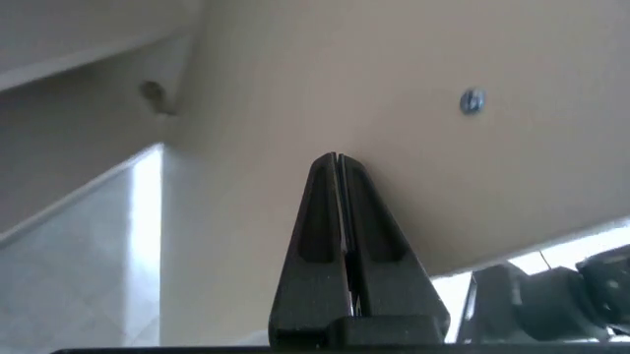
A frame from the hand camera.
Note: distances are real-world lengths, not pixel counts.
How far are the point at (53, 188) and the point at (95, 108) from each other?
Roughly 16.1 centimeters in a straight line.
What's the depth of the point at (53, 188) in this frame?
49.4 centimeters, roughly.
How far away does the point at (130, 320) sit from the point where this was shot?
About 56.9 centimeters from the camera.
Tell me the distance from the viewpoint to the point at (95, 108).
56.9 centimeters.
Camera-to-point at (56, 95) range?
It's 54.2 centimeters away.
